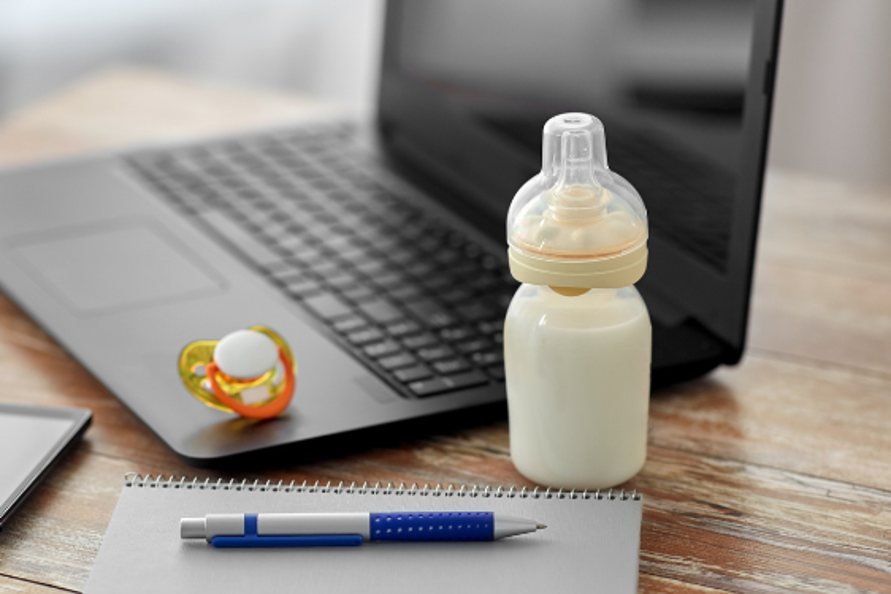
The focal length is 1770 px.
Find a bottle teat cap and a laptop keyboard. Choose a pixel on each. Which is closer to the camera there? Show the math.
Bottle teat cap: at (576, 214), depth ≈ 66.0 cm
Laptop keyboard: at (349, 252), depth ≈ 93.3 cm
Compare the depths: 66.0 < 93.3
Answer: bottle teat cap
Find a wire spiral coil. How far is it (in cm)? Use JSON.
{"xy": [378, 487], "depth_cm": 71.7}
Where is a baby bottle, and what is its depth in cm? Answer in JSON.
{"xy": [576, 317], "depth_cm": 68.2}
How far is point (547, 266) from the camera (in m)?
0.660
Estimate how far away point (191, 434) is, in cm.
74.4
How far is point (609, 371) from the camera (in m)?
0.688
